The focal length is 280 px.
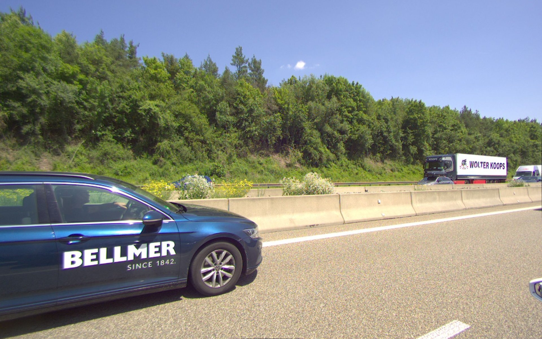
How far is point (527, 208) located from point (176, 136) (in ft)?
104

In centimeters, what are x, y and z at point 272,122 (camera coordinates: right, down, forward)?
(-9, -722, 4223)

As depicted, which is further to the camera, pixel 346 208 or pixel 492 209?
pixel 492 209

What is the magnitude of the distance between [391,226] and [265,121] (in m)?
33.0

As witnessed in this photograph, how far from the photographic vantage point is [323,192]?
8.11 meters

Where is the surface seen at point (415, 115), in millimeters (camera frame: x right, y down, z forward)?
(28769, -10955, 56284)

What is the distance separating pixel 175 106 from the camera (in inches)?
1366

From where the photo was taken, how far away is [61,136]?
98.1ft

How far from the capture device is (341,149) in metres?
48.3

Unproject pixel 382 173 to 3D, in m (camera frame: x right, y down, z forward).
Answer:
(18.46, 0.27, 46.81)

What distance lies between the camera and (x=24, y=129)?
26166 mm

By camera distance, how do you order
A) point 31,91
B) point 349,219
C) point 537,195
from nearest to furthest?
1. point 349,219
2. point 537,195
3. point 31,91

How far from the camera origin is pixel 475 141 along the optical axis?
6996 cm

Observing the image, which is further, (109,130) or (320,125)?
(320,125)

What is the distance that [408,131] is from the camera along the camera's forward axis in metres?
59.2

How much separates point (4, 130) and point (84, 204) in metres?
35.5

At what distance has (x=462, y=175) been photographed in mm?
33621

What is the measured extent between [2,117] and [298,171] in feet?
108

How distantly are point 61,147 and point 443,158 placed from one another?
137 ft

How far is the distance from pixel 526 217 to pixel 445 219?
10.2ft

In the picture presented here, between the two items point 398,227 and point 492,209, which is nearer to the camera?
point 398,227

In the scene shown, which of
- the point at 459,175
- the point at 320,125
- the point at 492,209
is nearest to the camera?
the point at 492,209

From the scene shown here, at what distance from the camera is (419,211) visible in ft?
32.9
